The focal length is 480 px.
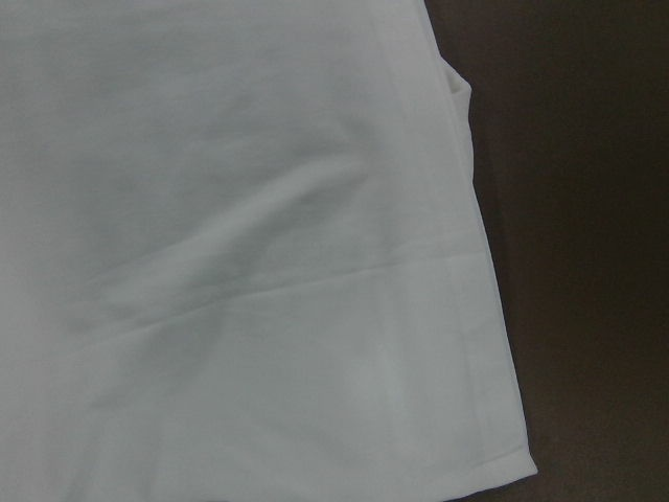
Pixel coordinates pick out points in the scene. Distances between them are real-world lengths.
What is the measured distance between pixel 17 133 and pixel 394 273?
0.696 ft

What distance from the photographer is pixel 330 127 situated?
0.812 ft

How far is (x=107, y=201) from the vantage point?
0.830 feet

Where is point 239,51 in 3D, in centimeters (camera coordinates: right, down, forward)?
(-4.9, -10.1, 24.7)

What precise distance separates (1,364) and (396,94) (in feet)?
0.836

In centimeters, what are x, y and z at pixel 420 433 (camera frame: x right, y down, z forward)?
(4.5, 9.7, 25.5)

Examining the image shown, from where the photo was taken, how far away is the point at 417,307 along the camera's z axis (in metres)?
0.253

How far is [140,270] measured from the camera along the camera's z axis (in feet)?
0.833

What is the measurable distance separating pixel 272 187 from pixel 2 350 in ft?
0.561

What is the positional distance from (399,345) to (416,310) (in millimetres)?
21

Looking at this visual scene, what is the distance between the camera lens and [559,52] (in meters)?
0.251

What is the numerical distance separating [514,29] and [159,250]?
0.714 ft

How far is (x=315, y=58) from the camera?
0.246 metres

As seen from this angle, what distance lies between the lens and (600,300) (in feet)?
0.833

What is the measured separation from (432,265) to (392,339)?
0.145ft

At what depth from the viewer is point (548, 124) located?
25.2 centimetres

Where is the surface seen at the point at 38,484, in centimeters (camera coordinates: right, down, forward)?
(-15.7, 12.4, 25.4)

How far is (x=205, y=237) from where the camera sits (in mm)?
251
